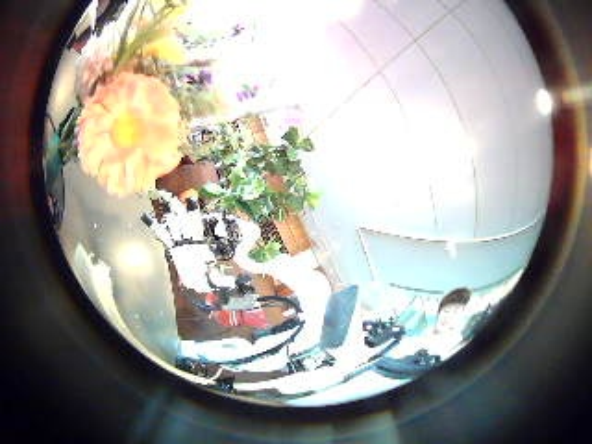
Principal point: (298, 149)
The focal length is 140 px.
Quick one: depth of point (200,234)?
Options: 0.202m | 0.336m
0.202m

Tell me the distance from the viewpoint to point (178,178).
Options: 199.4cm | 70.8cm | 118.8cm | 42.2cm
199.4cm

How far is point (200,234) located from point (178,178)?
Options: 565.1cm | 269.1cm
269.1cm

